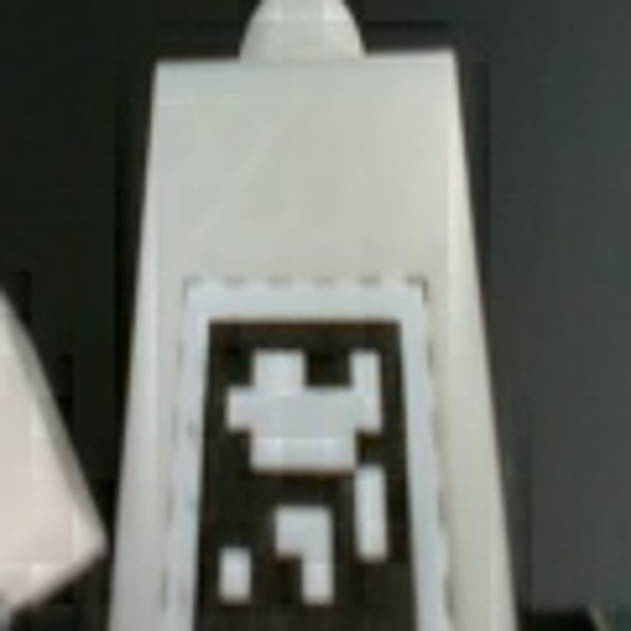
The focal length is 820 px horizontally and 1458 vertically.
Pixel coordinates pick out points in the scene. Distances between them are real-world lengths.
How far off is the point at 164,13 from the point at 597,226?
0.370 feet

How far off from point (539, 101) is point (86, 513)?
125 millimetres

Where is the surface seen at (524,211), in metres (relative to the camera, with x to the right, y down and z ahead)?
(0.051, -0.015, 0.208)

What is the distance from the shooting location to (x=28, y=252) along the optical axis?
0.199 m

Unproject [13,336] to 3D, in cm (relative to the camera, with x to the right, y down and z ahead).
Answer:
(-6.1, 0.2, 16.2)

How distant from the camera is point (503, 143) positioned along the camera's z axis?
210 millimetres

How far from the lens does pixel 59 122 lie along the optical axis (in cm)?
20.5

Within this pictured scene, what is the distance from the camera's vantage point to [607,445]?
7.89 inches

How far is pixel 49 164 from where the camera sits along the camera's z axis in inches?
7.98

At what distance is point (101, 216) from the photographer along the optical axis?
0.201 m

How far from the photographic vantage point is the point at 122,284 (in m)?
0.199

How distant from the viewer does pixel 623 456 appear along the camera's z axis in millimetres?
200

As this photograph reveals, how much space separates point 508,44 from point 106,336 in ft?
0.361

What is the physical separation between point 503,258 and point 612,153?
3.2 centimetres

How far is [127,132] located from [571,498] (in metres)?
0.118

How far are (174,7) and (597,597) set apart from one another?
0.425 ft

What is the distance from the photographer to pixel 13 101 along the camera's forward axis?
0.205 meters

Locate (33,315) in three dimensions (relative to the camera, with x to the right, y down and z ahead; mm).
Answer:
(-69, 0, 197)
